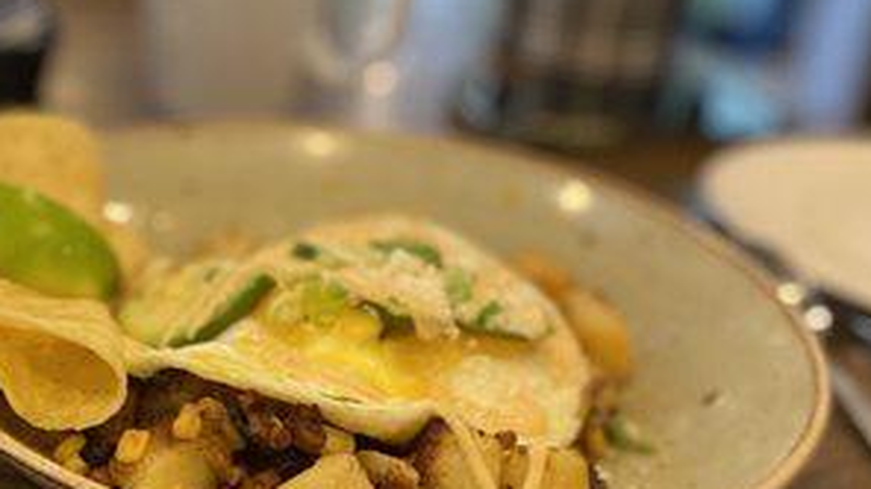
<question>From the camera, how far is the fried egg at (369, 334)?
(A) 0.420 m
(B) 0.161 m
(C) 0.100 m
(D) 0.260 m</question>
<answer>A</answer>
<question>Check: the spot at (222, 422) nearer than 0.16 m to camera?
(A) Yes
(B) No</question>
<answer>B</answer>
